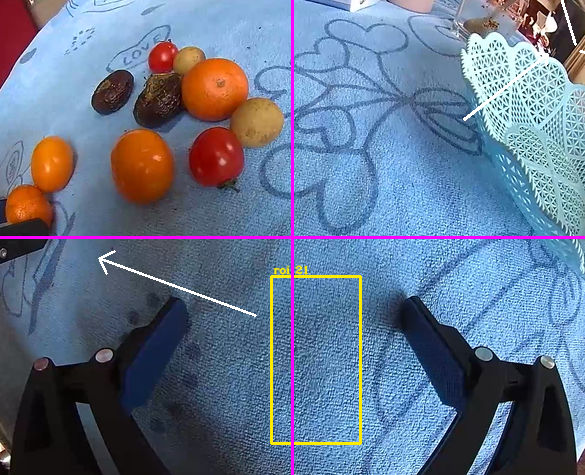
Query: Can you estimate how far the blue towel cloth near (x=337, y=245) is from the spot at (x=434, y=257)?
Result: Approximately 4.8 cm.
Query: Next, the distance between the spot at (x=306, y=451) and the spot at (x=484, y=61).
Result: Approximately 25.7 cm.
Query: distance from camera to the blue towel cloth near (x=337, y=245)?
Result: Approximately 11.4 cm.
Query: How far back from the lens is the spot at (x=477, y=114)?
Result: Approximately 9.2 cm.
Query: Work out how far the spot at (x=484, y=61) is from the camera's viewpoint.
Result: Approximately 11.7 cm.
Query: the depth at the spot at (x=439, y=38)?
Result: Approximately 16.9 cm.
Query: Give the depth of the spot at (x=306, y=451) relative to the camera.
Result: Approximately 8.5 cm.
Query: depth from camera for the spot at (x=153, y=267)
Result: Approximately 11.2 cm.
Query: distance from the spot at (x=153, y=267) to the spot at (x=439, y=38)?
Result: Approximately 30.0 cm.
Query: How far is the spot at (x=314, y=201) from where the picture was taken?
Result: Approximately 12.1 cm.
